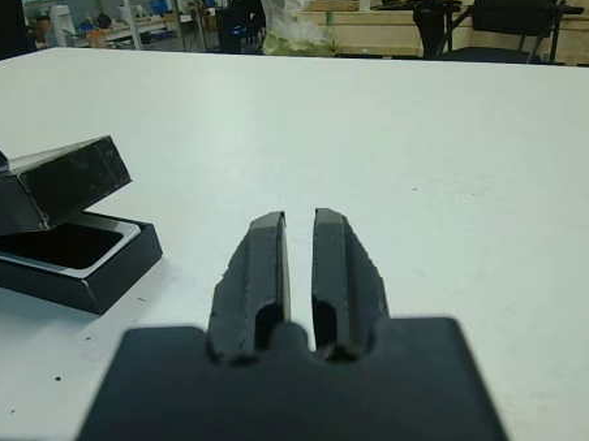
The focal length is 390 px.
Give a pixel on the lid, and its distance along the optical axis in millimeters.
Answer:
(26, 195), 164 millimeters

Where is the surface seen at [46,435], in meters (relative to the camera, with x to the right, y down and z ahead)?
(-0.088, 0.076, 0.134)

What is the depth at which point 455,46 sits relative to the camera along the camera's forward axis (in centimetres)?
235.7

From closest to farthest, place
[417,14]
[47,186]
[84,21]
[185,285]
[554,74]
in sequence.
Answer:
[47,186], [185,285], [554,74], [417,14], [84,21]

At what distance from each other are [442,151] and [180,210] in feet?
0.696

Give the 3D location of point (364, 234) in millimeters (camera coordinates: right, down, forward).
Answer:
(41, 9, 226)

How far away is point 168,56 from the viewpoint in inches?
28.32

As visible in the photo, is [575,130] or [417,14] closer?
[575,130]

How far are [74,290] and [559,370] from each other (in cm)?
20.9

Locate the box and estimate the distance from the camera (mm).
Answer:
(65,259), 187 mm

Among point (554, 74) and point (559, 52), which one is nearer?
point (554, 74)

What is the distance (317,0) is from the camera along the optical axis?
2.790 meters

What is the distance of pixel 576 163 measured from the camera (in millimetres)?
288

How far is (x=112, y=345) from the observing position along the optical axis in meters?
0.168

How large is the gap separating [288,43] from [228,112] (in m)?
2.276

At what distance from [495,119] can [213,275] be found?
0.316 metres

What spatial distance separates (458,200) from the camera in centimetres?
25.3

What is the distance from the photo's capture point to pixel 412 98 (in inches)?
17.34

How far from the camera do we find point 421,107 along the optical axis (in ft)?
1.364
